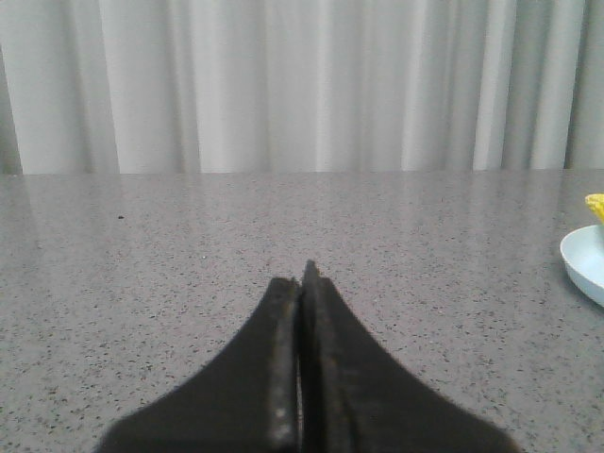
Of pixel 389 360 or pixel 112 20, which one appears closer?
pixel 389 360

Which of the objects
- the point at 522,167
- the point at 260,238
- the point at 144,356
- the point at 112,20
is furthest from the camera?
the point at 522,167

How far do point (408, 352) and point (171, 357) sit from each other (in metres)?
0.141

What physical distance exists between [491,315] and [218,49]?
0.520m

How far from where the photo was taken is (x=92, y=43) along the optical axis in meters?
0.684

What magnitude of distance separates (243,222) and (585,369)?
1.111 ft

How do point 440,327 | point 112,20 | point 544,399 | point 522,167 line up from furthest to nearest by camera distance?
1. point 522,167
2. point 112,20
3. point 440,327
4. point 544,399

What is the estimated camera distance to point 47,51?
26.73 inches

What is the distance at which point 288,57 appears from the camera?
2.225 ft

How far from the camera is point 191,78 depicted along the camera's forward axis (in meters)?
0.694

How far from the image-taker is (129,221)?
0.517m

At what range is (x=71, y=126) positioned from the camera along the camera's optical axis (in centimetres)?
71.8

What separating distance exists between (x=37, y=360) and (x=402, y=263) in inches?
10.70

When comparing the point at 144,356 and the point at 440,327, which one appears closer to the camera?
the point at 144,356

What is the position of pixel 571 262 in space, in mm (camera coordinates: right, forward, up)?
(207, 359, -44)

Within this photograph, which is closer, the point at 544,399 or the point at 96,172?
the point at 544,399

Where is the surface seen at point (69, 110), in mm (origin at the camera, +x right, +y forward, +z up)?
(-355, 710, 144)

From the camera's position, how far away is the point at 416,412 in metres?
0.061

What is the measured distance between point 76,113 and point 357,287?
567 millimetres

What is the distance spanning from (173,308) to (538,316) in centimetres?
25.0

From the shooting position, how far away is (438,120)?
699 millimetres

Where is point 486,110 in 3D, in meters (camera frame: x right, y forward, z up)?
(0.269, 0.682, 0.139)

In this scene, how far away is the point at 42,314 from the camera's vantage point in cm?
32.9
